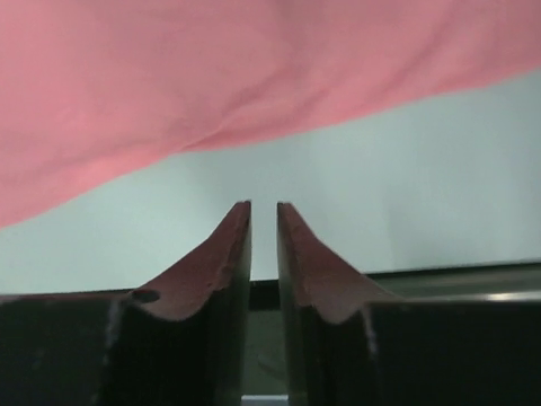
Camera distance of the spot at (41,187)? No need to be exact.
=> approximately 11 inches
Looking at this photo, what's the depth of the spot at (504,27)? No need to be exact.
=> approximately 8 inches
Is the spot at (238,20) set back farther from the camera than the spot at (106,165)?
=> no
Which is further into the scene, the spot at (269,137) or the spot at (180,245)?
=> the spot at (180,245)
